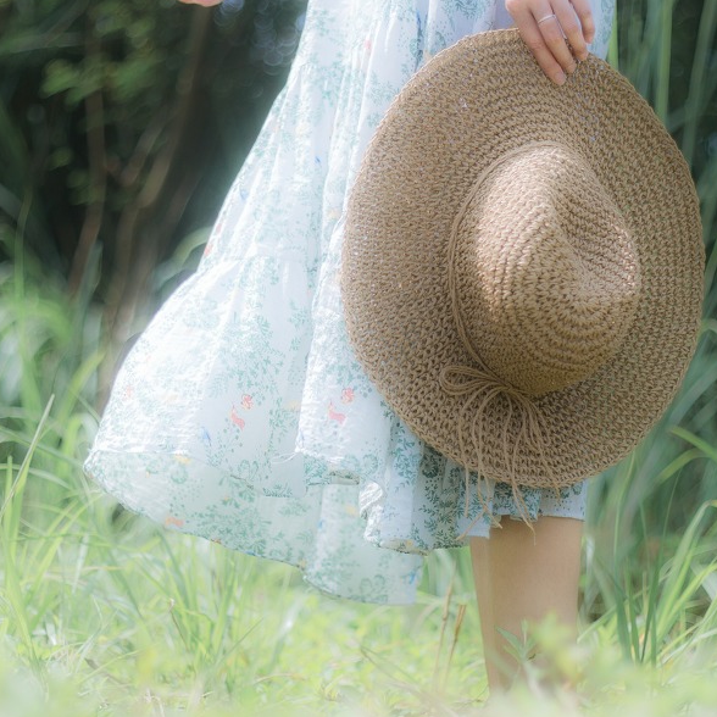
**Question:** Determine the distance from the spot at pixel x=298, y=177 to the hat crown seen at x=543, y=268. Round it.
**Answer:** 0.3 meters

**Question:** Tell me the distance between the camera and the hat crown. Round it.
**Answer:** 1.6 meters

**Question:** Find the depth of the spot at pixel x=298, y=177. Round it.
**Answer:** 1.8 meters

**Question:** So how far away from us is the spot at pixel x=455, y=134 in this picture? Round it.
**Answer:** 1.7 meters

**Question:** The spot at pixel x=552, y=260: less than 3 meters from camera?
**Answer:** Yes

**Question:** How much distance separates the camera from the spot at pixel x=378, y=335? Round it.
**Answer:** 1.7 meters

